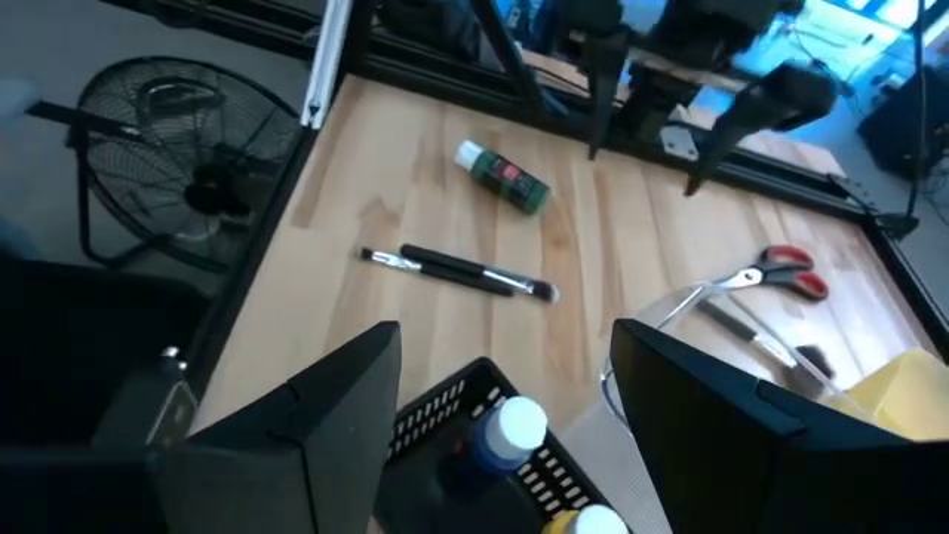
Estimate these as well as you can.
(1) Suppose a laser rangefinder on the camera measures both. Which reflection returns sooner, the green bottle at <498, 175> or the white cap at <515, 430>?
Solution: the white cap
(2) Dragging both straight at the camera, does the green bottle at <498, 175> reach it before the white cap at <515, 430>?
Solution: no
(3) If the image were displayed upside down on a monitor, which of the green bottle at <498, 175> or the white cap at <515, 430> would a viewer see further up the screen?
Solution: the white cap
